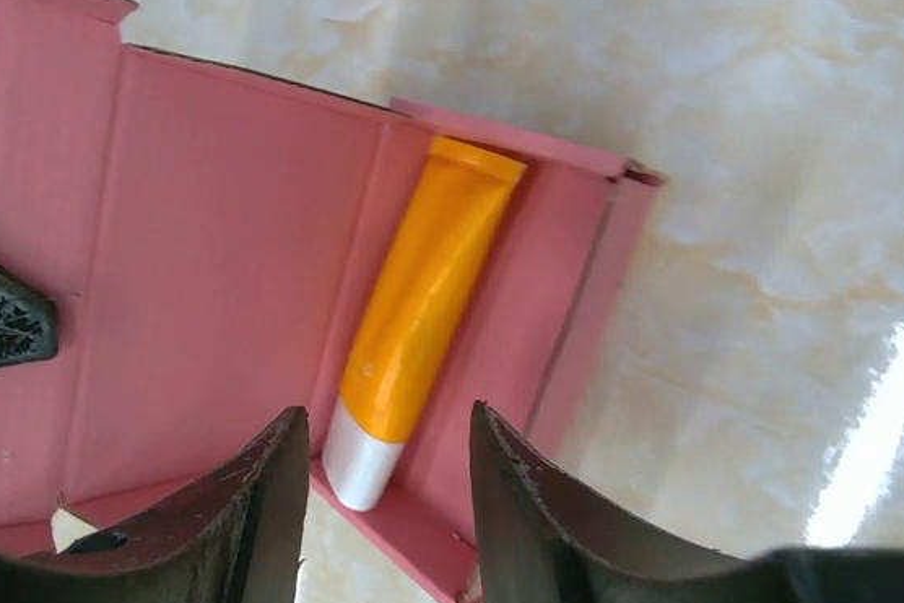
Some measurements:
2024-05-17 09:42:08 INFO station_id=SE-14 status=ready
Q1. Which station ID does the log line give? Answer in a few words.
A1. SE-14

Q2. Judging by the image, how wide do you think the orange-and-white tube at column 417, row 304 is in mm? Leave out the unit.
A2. 29

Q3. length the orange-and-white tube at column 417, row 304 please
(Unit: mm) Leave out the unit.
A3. 118

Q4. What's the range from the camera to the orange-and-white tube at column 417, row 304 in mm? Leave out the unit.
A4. 187

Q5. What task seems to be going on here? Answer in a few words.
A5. Picking up or placing a tube

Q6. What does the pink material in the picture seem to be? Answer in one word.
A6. Cardboard

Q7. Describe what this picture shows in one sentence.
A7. An orange tube with a white cap lies in an open pink box on a glossy marbled surface, with two dark gripper fingers at the bottom of the view.

